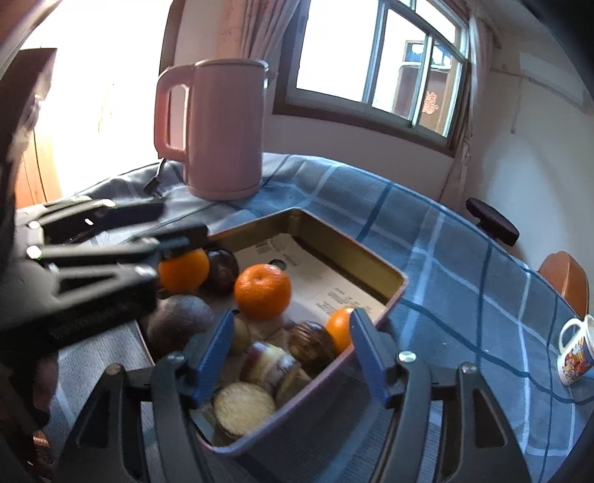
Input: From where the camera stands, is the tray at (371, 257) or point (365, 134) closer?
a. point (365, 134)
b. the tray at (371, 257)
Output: b.
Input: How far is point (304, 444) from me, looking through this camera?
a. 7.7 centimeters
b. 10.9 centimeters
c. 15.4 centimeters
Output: b.
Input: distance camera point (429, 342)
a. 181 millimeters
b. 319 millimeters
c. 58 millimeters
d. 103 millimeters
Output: a.
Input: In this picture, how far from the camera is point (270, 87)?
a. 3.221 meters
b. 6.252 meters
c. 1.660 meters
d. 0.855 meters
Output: d.
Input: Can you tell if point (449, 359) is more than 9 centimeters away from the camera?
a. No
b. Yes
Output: b.
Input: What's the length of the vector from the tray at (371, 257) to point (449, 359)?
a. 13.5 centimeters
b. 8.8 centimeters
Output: a.
